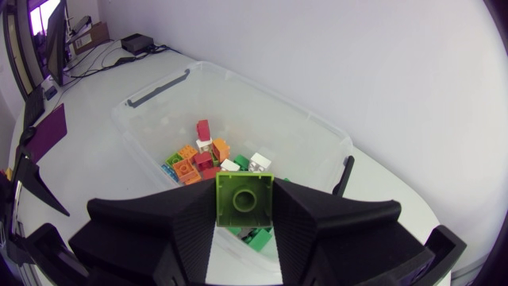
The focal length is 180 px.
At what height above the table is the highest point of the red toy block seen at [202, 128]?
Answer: 0.068 metres.
